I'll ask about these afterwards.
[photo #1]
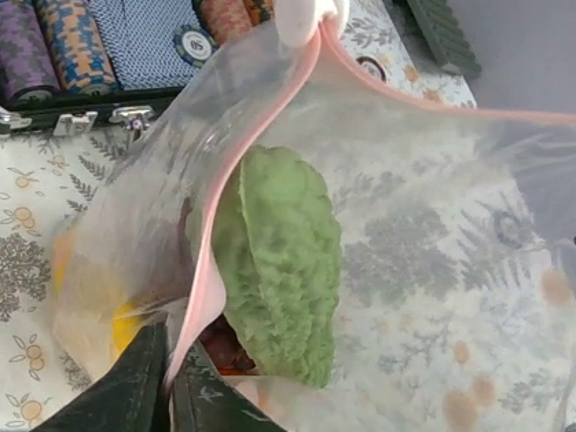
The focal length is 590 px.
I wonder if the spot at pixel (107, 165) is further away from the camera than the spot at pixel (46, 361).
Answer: yes
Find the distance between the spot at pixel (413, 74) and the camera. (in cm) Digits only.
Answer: 69.4
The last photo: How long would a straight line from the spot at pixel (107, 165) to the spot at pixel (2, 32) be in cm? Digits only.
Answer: 11.6
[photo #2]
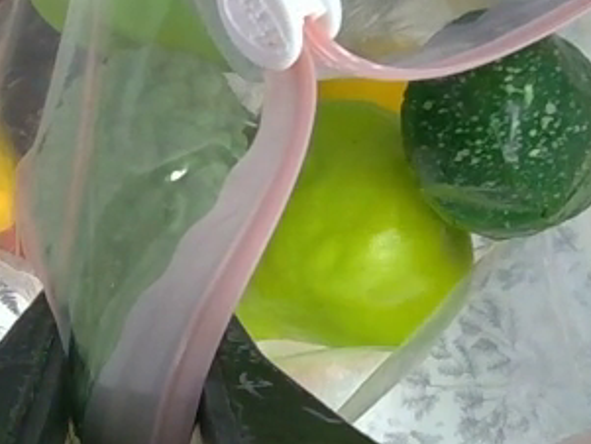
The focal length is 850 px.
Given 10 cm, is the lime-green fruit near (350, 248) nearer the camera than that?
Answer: no
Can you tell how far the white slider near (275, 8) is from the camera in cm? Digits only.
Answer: 10.9
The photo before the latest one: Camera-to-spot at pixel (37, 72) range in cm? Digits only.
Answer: 37.7
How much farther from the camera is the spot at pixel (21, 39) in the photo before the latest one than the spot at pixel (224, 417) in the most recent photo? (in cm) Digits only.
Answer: 28.8
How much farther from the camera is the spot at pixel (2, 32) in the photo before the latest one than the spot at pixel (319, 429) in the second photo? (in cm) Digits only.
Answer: 29.2
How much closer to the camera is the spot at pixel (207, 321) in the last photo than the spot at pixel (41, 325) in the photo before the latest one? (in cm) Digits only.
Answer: 25.4
